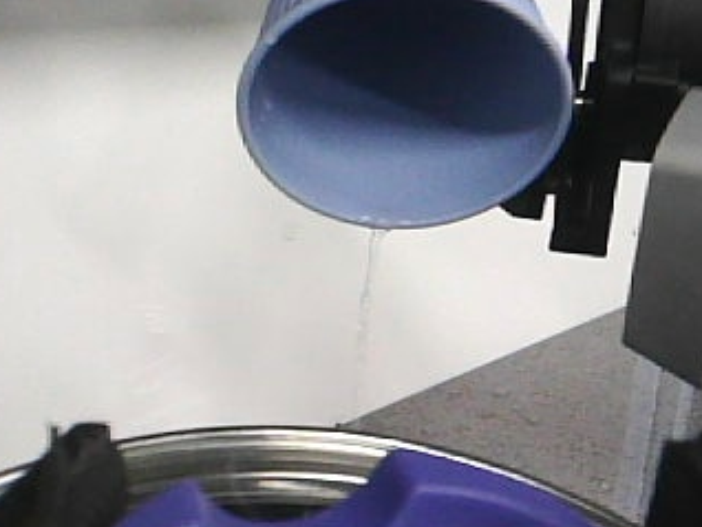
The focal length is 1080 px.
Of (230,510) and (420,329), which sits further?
(420,329)

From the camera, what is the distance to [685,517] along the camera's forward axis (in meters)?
0.101

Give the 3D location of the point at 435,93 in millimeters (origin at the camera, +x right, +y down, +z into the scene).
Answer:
(24, -49, 308)

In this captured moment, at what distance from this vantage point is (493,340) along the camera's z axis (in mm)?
770

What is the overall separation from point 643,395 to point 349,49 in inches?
19.79

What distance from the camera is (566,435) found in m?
0.685

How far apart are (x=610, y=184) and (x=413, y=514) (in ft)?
0.696

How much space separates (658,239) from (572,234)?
0.271ft

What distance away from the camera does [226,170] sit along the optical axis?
21.88 inches

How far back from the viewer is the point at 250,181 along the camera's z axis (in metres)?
0.569

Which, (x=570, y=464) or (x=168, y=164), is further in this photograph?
(x=570, y=464)

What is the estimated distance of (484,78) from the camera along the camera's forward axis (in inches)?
11.83

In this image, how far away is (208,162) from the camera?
0.546m

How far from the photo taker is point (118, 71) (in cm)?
49.5

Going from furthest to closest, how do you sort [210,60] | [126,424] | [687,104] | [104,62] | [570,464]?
[570,464] → [126,424] → [210,60] → [104,62] → [687,104]

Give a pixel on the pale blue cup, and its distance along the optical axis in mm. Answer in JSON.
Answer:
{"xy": [405, 71], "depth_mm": 309}

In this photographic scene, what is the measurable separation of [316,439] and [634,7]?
0.474 ft

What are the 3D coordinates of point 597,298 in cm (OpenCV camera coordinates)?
(19.4, 2.8, 85.2)
